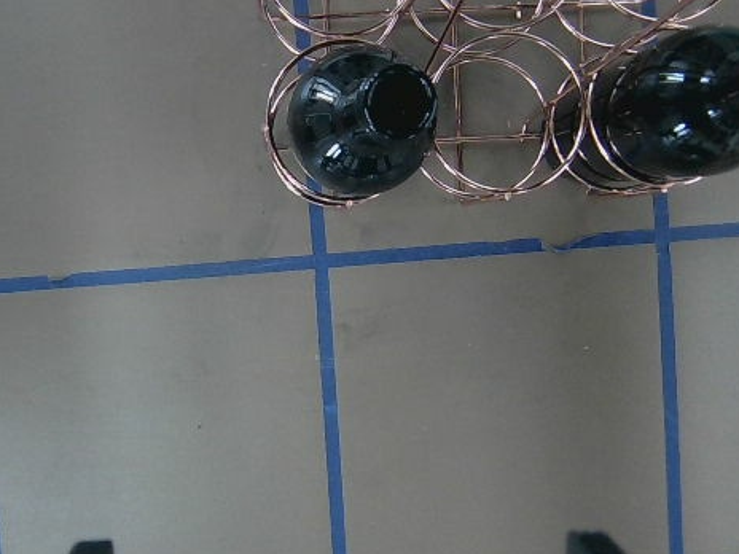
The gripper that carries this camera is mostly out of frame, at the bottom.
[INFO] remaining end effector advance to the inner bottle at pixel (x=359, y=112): 12 cm.
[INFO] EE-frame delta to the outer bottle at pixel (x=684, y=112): 17 cm right; 11 cm up; 20 cm forward.
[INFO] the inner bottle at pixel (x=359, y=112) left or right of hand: Right.
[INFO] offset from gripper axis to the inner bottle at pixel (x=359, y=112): 2 cm right; 11 cm up.
